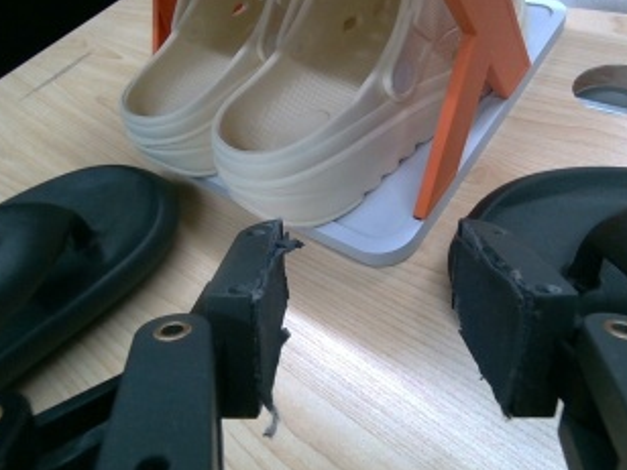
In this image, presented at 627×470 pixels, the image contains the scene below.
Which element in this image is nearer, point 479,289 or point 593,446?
point 593,446

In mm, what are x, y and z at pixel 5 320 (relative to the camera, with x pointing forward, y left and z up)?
(206, 139, -39)

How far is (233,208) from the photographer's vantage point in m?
0.289

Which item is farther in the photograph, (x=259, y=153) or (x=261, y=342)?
(x=259, y=153)

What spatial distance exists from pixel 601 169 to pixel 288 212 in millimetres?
158

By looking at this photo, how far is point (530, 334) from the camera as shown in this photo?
7.1cm

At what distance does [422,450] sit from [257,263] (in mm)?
138

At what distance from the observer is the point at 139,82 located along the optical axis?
0.291 meters

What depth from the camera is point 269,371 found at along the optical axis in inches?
3.26

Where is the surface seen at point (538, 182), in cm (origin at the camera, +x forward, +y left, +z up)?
(21.6, -11.3, 2.7)

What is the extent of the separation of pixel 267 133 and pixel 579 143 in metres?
0.183

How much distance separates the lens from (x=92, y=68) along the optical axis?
0.458 m

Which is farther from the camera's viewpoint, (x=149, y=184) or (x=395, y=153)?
(x=149, y=184)

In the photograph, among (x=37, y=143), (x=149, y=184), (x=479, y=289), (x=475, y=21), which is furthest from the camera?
(x=37, y=143)

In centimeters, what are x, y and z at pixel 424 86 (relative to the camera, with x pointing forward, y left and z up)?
(23.9, -6.1, 8.1)

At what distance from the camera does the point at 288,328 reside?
0.744 ft

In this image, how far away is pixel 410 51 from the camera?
21.8cm

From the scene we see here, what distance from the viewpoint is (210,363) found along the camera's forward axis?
0.209 feet

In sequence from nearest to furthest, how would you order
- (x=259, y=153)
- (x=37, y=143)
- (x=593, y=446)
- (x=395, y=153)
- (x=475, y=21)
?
(x=593, y=446) → (x=475, y=21) → (x=259, y=153) → (x=395, y=153) → (x=37, y=143)

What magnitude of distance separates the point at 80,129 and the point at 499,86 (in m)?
0.342

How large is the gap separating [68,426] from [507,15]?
24.1 cm

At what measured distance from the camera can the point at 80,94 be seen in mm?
431

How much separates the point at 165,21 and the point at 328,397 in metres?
0.284
